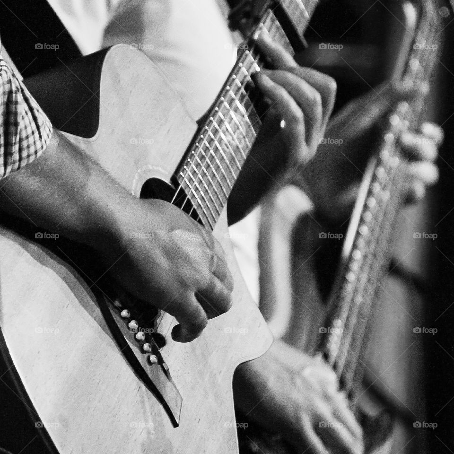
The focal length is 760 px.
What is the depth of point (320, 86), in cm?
108.6
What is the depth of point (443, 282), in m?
1.317
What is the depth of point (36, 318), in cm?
72.9
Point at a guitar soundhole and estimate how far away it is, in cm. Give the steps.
Location: (169, 196)
Edges: (144, 182), (201, 220)
Span in pixels = √((201 - 144)² + (220 - 182)²) = 69 px
Physical span ≈ 7.9 cm
Depth = focal length · physical span / span in pixels = 760 · 7.9 / 69 = 87.0 cm
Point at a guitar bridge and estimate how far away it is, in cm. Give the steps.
Location: (152, 353)
Edges: (103, 295), (178, 423)
Span in pixels = √((178 - 103)² + (423 - 295)²) = 148 px
Physical span ≈ 15.7 cm
Depth = focal length · physical span / span in pixels = 760 · 15.7 / 148 = 80.6 cm
